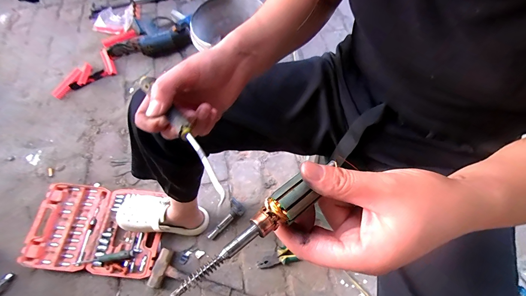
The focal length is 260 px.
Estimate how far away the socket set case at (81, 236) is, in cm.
80.3
